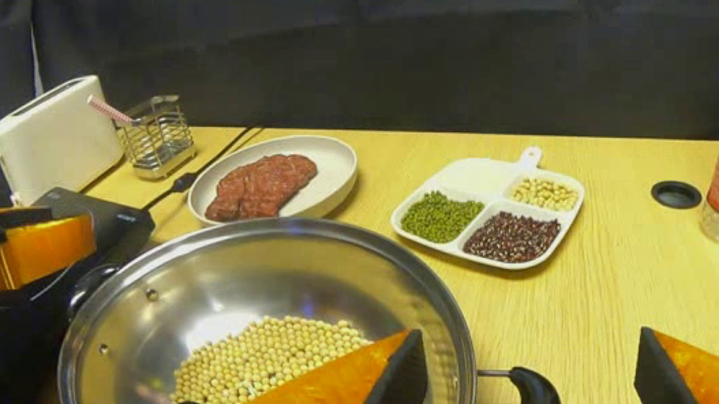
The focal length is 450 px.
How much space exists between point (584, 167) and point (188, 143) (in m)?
0.591

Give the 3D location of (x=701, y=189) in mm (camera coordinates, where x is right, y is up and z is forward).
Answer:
(365, 8, 369)

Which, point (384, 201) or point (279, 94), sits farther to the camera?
point (279, 94)

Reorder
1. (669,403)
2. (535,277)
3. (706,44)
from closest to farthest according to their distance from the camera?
(669,403) < (535,277) < (706,44)

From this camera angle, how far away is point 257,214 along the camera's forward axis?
1.571 ft

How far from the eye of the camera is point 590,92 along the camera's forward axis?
1.658 ft

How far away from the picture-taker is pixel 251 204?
19.31 inches

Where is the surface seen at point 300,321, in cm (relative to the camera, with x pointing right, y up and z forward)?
(-5.0, -10.0, 32.2)

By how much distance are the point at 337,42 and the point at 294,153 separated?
199mm

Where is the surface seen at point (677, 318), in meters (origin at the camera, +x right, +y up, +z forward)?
(0.216, -0.105, 0.245)

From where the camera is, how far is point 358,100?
2.189 feet

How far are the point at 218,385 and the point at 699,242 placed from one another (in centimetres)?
41.8

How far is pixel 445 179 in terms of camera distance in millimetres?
468

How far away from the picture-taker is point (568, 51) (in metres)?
0.488

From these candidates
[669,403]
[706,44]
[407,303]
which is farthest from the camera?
[706,44]

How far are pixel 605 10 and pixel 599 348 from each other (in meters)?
0.457

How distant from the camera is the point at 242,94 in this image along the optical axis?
0.752 meters

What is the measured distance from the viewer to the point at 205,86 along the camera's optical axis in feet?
2.517

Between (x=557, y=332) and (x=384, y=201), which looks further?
(x=384, y=201)

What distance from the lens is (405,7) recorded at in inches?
21.70

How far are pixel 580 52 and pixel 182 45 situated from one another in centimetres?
68.9

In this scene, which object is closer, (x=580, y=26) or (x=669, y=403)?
(x=669, y=403)

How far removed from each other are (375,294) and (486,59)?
41.0cm
